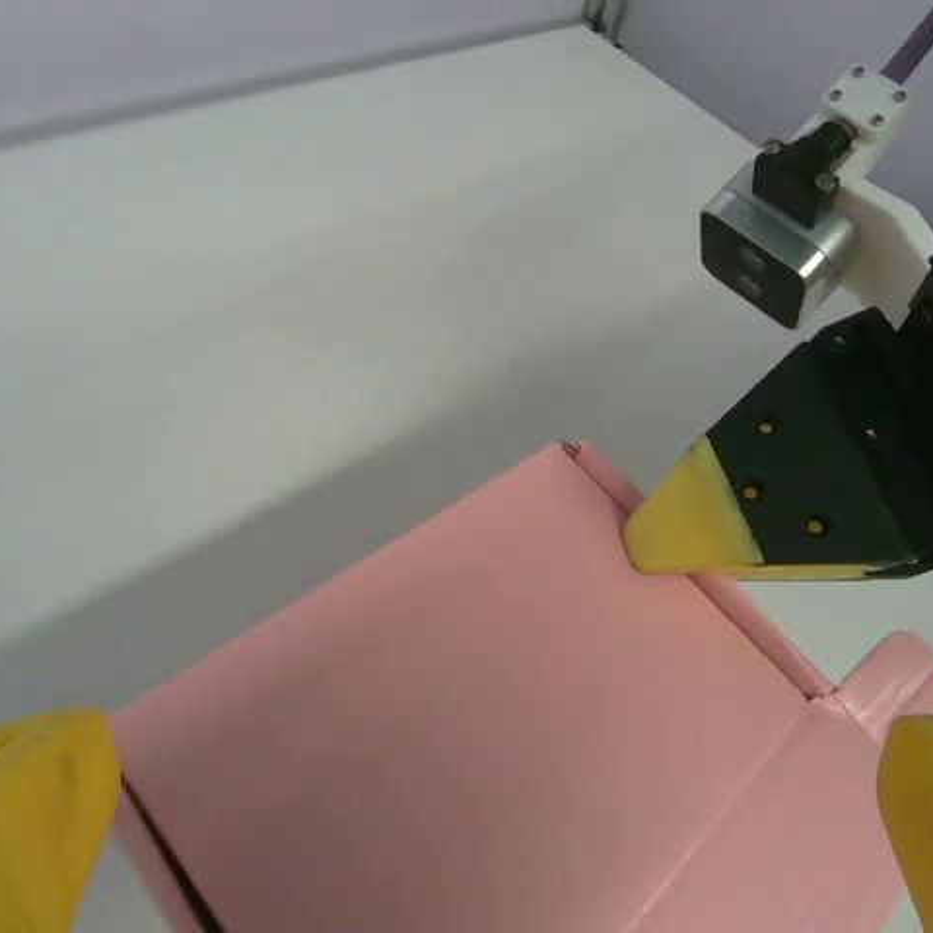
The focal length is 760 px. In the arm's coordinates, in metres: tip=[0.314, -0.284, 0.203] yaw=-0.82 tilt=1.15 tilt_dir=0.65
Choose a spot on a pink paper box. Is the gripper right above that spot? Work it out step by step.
Pink paper box: at (502, 733)
Going straight down, the gripper lands at: (402, 889)
Offset right in the image ≈ 0.021 m
Offset up in the image ≈ 0.035 m
Image right, in the arm's axes = (cos(yaw), sin(yaw)) = (cos(-0.82), sin(-0.82)) = (0.682, -0.731)
Image up, in the arm's axes = (-sin(yaw), cos(yaw)) = (0.731, 0.682)
Move = offset right × image right + offset up × image up = 0.021 × (0.682, -0.731) + 0.035 × (0.731, 0.682) = (0.040, 0.009) m
Target = tip + move = (0.314, -0.284) + (0.040, 0.009) = (0.354, -0.275) m
Distance to move = √(0.040² + 0.009²) = 0.041 m
Lined up (within 0.02 m)? 0.041 ≥ 0.02, so no
